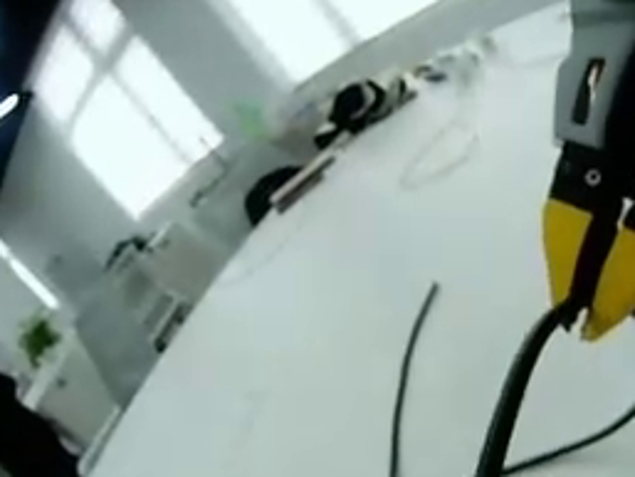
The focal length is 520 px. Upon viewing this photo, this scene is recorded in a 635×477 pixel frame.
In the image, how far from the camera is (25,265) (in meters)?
5.111

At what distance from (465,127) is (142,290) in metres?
2.517

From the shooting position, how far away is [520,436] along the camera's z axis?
35.9 centimetres

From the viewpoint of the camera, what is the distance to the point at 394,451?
444 millimetres

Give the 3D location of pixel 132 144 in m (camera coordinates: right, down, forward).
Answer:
(-1.366, -0.723, 3.626)

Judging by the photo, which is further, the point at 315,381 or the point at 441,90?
the point at 441,90

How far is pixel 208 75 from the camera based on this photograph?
3.006 metres

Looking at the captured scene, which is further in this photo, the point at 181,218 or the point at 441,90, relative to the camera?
the point at 181,218

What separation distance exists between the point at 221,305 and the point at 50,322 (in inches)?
107.10

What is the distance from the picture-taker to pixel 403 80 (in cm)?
155.8

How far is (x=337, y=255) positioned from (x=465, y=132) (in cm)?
36.0

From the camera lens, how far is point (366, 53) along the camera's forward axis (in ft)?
8.178

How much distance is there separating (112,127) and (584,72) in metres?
3.897

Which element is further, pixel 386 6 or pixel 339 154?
pixel 386 6

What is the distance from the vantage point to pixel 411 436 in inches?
17.54

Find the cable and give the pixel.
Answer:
[510,416]

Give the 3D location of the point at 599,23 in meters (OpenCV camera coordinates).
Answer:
(0.092, -0.083, 0.157)

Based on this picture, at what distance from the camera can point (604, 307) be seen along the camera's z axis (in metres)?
0.156
